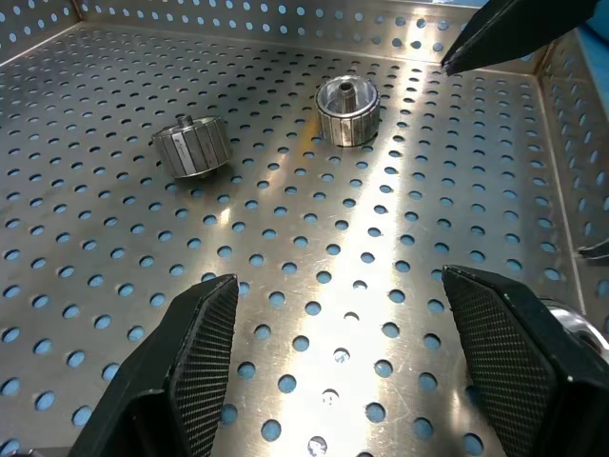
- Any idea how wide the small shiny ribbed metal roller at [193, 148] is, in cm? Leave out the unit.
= 3.5
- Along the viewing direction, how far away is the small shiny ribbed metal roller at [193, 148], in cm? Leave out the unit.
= 17.8
